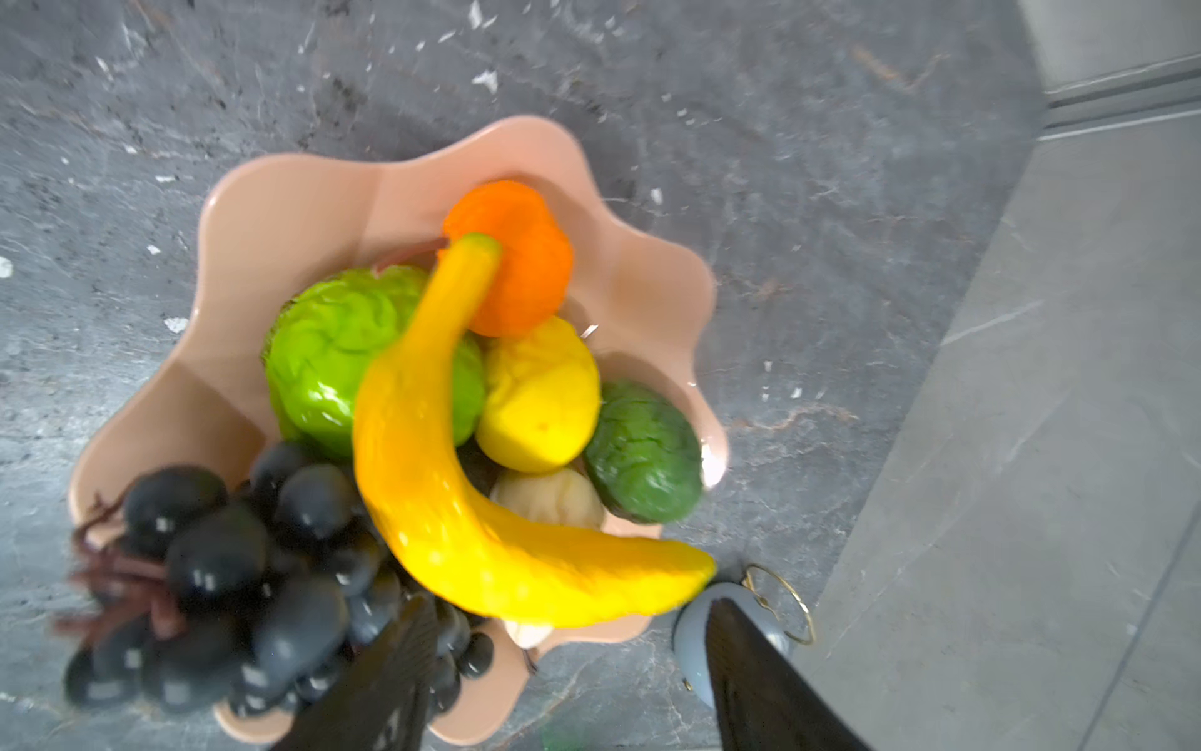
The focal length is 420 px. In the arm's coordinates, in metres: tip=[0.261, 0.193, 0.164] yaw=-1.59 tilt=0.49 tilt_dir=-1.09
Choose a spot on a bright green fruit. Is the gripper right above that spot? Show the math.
Bright green fruit: at (338, 351)
Going straight down, the gripper lands at: (507, 510)
Gap right in the image ≈ -0.044 m
Gap up in the image ≈ 0.048 m
Image right, in the arm's axes = (cos(yaw), sin(yaw)) = (cos(-1.59), sin(-1.59)) = (-0.019, -1.000)
Image up, in the arm's axes = (-sin(yaw), cos(yaw)) = (1.000, -0.019)
Move = gap right · image right + gap up · image up = -0.044 · (-0.019, -1.000) + 0.048 · (1.000, -0.019) = (0.049, 0.043) m
Target = tip + move = (0.261, 0.193) + (0.049, 0.043) = (0.310, 0.236) m
Distance to move = √(0.049² + 0.043²) = 0.065 m
Lined up (within 0.02 m)? 0.065 ≥ 0.02, so no
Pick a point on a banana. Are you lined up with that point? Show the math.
Banana: at (455, 487)
Going straight down, the gripper lands at: (507, 510)
Gap right in the image ≈ -0.017 m
Gap up in the image ≈ 0.013 m
Image right, in the arm's axes = (cos(yaw), sin(yaw)) = (cos(-1.59), sin(-1.59)) = (-0.019, -1.000)
Image up, in the arm's axes = (-sin(yaw), cos(yaw)) = (1.000, -0.019)
Move = gap right · image right + gap up · image up = -0.017 · (-0.019, -1.000) + 0.013 · (1.000, -0.019) = (0.013, 0.017) m
Target = tip + move = (0.261, 0.193) + (0.013, 0.017) = (0.274, 0.210) m
Distance to move = √(0.013² + 0.017²) = 0.021 m
Lined up (within 0.02 m)? 0.021 ≥ 0.02, so no
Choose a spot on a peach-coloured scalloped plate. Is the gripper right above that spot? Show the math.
Peach-coloured scalloped plate: at (279, 202)
Going straight down, the gripper lands at: (507, 510)
Gap right in the image ≈ -0.057 m
Gap up in the image ≈ 0.089 m
Image right, in the arm's axes = (cos(yaw), sin(yaw)) = (cos(-1.59), sin(-1.59)) = (-0.019, -1.000)
Image up, in the arm's axes = (-sin(yaw), cos(yaw)) = (1.000, -0.019)
Move = gap right · image right + gap up · image up = -0.057 · (-0.019, -1.000) + 0.089 · (1.000, -0.019) = (0.090, 0.055) m
Target = tip + move = (0.261, 0.193) + (0.090, 0.055) = (0.351, 0.248) m
Distance to move = √(0.090² + 0.055²) = 0.105 m
Lined up (within 0.02 m)? 0.105 ≥ 0.02, so no
